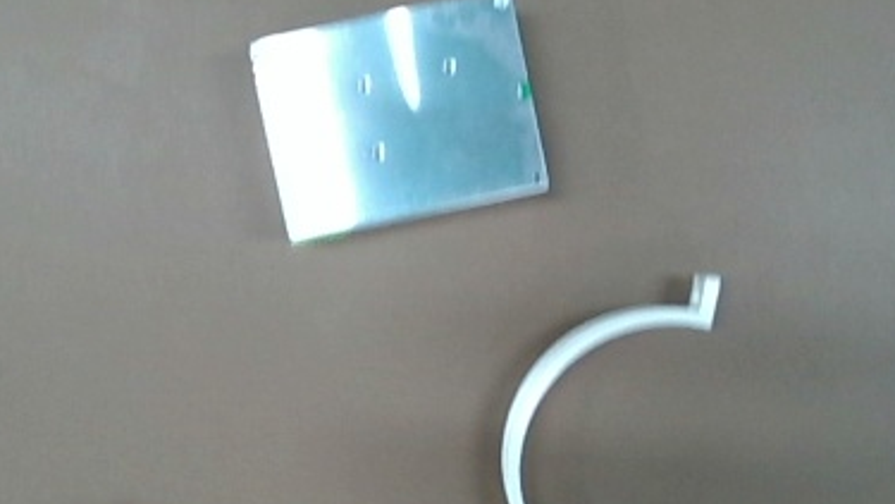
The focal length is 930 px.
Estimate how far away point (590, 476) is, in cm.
49.8
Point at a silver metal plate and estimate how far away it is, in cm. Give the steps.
Pixel: (399, 108)
Edge pixels: (267, 141), (531, 87)
Span in the image = √((531 − 267)² + (141 − 87)²) = 269 px
Physical span ≈ 13.1 cm
Depth = focal length × physical span ÷ span in the image = 930 × 13.1 ÷ 269 = 45.3 cm
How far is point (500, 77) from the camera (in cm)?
44.8
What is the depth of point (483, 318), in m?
0.495
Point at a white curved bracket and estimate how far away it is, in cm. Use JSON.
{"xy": [698, 316], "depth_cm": 46.4}
